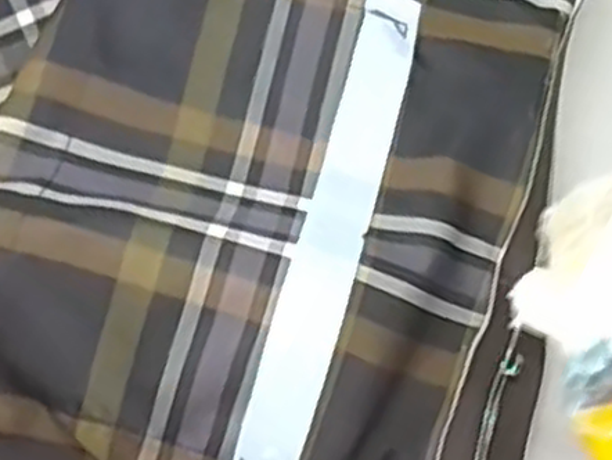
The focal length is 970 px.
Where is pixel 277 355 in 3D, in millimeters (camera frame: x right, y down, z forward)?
(-10, 46, 354)

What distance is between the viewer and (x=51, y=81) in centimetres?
38.2

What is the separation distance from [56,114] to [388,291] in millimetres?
147

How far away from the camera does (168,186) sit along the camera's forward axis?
37.7cm

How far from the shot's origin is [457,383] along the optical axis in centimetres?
37.2

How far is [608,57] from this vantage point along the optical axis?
1.426ft

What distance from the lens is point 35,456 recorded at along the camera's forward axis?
0.333 metres

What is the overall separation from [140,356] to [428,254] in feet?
0.377

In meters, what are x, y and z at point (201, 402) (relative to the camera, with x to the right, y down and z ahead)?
(-0.039, 0.064, 0.363)

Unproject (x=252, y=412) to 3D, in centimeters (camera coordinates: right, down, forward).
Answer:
(-2.0, 6.7, 35.8)

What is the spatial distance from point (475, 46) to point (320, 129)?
2.90 inches

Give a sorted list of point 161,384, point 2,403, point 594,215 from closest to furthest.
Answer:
point 594,215 → point 2,403 → point 161,384

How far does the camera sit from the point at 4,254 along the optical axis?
0.356 m

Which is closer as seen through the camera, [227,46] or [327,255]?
[327,255]

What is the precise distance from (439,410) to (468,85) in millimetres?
131

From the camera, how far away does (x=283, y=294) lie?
35.4cm

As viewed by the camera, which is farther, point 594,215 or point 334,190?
point 334,190

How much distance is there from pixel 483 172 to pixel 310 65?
82mm

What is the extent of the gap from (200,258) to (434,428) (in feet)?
0.361

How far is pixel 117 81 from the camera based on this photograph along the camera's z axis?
1.282 feet

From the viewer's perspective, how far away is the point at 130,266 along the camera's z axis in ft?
1.166

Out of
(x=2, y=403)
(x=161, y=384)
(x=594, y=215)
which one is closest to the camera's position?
(x=594, y=215)

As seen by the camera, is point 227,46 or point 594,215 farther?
point 227,46
